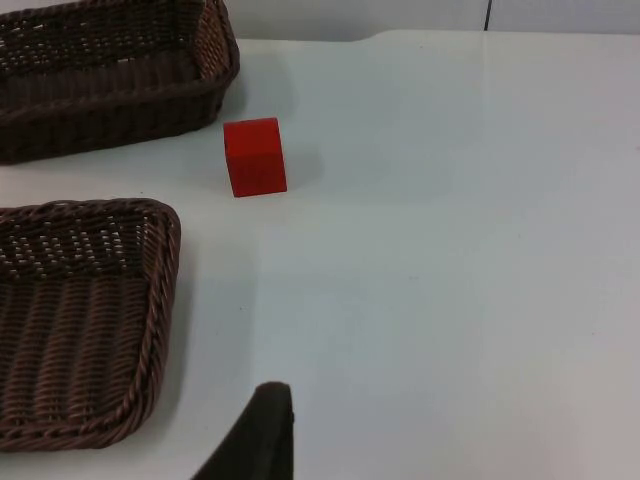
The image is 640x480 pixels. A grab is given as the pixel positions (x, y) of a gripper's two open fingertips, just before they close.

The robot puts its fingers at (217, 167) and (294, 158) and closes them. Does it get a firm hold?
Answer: Yes

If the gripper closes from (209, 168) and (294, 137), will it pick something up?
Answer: Yes

